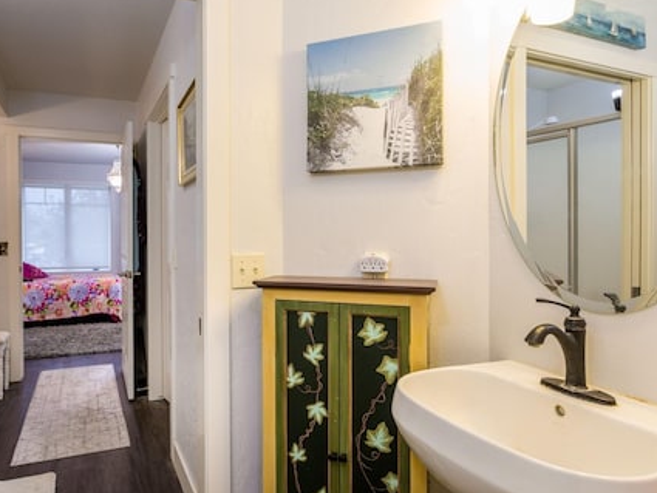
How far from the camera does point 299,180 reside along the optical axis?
1460 millimetres

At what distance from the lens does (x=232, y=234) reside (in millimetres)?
1388

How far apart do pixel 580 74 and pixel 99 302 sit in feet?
16.8

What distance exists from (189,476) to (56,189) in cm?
643

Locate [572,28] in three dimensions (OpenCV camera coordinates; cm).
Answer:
(58, -53, 113)

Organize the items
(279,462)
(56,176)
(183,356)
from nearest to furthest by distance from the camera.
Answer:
(279,462) < (183,356) < (56,176)

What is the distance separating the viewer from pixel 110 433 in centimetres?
250

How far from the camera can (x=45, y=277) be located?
497cm

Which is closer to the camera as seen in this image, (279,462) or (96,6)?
(279,462)

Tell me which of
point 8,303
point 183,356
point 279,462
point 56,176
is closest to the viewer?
point 279,462

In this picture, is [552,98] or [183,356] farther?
[183,356]

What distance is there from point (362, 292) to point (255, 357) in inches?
19.6

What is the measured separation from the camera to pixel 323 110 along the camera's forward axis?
140 cm

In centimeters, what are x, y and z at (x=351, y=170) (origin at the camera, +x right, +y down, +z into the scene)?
(6, -25, 140)

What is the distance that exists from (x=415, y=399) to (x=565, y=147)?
0.72m

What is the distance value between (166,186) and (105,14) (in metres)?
1.06

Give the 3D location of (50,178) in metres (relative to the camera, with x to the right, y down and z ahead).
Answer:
(-4.66, -1.14, 6.46)

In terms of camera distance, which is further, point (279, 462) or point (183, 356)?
point (183, 356)

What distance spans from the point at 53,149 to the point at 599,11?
6603mm

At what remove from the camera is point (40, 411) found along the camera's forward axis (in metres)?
2.70

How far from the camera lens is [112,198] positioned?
6.92m

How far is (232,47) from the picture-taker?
1372 millimetres

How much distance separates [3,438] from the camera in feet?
7.65
